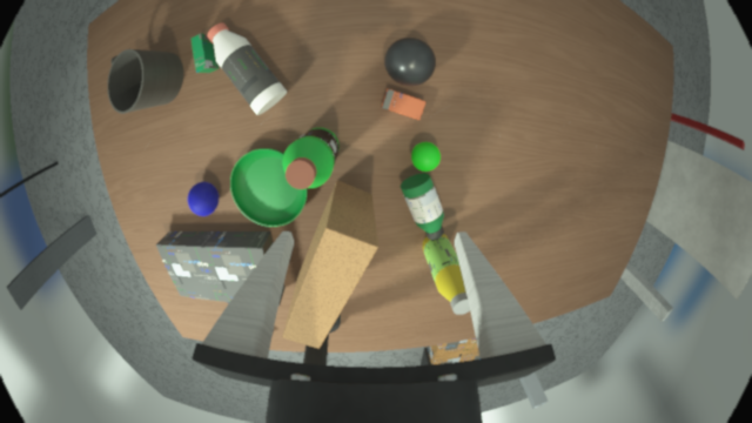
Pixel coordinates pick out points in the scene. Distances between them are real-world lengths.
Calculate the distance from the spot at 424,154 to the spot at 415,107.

0.067 meters

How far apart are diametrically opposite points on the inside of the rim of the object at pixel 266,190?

0.124 meters

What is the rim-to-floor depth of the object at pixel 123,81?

0.091 meters

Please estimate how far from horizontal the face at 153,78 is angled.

89°

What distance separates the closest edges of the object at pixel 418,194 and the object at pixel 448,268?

0.013 meters

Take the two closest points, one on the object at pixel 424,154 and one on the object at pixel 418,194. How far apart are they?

0.006 meters

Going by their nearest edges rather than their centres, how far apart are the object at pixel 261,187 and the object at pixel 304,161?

0.007 meters

